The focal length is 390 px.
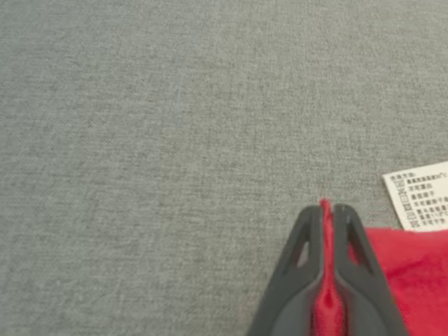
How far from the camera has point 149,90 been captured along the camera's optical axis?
168mm

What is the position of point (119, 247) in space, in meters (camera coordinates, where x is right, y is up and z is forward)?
(-0.030, -0.024, 0.122)

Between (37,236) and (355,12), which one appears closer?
(37,236)

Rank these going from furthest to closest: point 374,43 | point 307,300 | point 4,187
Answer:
point 374,43, point 4,187, point 307,300

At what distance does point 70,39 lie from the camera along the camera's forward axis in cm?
19.5

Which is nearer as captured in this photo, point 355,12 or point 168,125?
point 168,125

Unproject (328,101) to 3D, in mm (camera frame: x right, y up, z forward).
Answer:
(44, 28, 158)

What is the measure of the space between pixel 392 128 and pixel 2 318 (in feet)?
0.463

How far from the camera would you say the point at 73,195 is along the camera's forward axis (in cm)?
13.6

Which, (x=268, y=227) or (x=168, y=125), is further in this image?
(x=168, y=125)

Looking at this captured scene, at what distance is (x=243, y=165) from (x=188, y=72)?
0.057m

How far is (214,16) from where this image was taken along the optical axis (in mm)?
206

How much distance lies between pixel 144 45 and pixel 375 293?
158mm

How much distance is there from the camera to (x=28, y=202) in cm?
13.6

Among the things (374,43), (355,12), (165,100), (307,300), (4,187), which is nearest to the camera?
(307,300)

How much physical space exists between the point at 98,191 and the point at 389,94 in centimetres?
12.1

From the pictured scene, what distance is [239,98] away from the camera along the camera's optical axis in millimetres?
162

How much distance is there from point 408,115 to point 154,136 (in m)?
0.101

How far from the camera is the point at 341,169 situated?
0.439 ft

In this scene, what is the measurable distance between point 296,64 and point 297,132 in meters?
0.044

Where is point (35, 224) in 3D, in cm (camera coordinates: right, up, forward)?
(-5.6, -1.7, 13.0)

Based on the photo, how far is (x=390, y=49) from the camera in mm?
182

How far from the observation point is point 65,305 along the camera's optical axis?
4.43 inches
